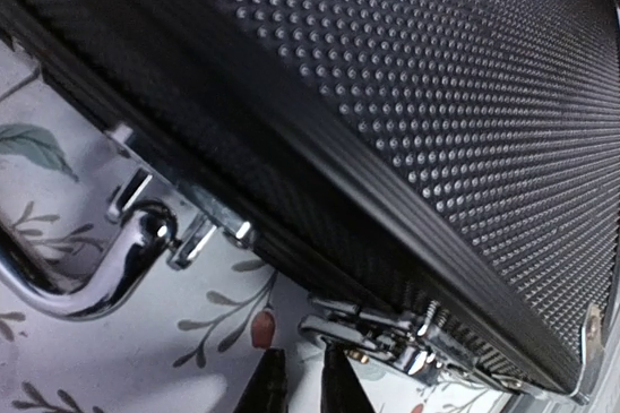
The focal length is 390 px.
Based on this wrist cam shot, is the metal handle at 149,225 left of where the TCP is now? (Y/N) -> Y
